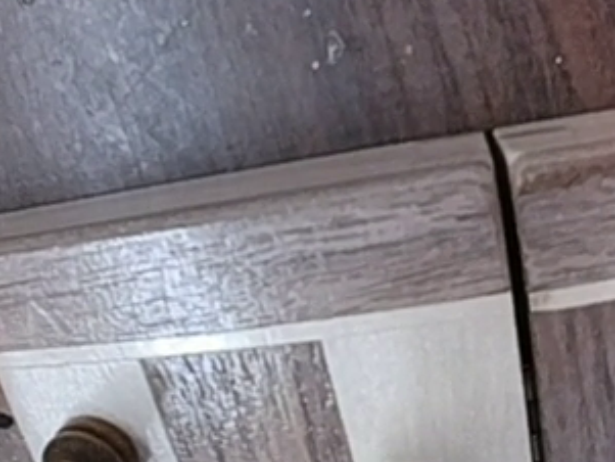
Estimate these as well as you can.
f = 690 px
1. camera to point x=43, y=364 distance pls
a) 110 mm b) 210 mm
a
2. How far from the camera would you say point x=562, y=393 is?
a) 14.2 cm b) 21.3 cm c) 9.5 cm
c
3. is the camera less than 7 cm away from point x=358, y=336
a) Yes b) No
b
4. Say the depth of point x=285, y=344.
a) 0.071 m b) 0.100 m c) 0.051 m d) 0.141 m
b
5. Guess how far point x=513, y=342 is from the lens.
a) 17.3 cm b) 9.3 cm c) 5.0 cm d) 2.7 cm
b
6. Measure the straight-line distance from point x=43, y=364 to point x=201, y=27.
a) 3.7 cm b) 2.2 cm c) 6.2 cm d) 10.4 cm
c
